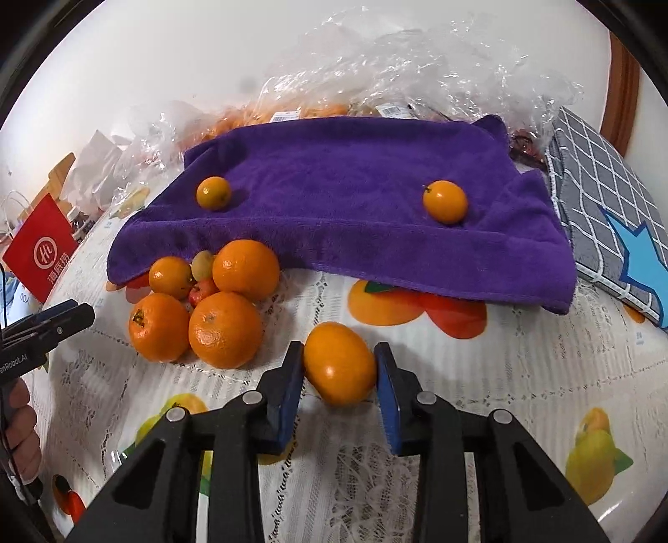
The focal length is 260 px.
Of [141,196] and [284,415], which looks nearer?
[284,415]

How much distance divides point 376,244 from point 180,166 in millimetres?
351

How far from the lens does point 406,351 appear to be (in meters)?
0.128

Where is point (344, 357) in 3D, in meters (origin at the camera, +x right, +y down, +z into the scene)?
(0.002, 0.029, 0.099)

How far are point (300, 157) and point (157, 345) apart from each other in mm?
241

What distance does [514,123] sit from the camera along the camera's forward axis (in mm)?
219

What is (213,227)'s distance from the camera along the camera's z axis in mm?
152

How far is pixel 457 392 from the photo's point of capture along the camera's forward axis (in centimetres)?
11.1

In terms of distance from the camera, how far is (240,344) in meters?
0.116

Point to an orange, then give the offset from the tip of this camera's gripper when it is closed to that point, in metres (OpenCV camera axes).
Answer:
(339, 369), offset (-0.001, -0.003, -0.033)

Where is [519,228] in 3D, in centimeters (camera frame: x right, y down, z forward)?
(12.6, -3.9, 14.5)

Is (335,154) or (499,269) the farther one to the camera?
(335,154)

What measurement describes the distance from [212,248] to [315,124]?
0.691 feet

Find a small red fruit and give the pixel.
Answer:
(201, 291)

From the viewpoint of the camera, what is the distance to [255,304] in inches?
6.09

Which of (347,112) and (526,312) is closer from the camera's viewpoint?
(526,312)

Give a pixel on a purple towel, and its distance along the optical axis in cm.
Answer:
(355, 200), 20.2 cm

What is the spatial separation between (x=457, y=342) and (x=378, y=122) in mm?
258

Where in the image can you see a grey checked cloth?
(605, 200)

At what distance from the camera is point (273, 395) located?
7.6cm

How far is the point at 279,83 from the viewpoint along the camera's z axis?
0.314 metres
